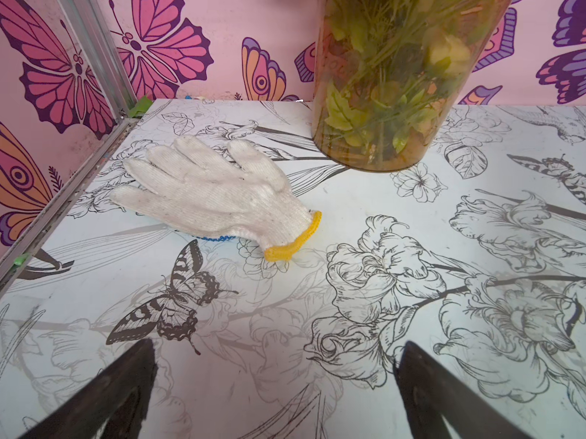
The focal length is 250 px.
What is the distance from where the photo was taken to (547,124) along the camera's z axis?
14.00 inches

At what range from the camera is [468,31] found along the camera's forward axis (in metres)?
0.199

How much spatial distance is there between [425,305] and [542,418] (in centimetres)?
7.5

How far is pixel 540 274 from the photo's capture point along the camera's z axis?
210 mm

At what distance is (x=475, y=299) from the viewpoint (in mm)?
194

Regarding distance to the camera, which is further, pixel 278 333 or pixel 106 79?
pixel 106 79

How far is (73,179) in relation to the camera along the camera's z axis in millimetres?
320

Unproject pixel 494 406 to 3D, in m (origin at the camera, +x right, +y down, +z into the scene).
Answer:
(0.117, 0.102, 0.154)

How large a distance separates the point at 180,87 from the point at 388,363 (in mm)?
462

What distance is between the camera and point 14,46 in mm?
252

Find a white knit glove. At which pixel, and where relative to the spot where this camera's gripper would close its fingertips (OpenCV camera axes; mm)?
(211,198), offset (-75, -69, 142)

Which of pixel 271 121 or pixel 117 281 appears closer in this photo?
pixel 117 281

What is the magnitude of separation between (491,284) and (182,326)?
236 mm

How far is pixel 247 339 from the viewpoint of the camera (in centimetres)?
16.9

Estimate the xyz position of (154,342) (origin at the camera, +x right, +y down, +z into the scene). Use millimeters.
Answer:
(-95, 79, 165)

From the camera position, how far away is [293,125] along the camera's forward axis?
343mm

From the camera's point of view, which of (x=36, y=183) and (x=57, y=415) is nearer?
(x=57, y=415)

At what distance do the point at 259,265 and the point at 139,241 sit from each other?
0.112 metres
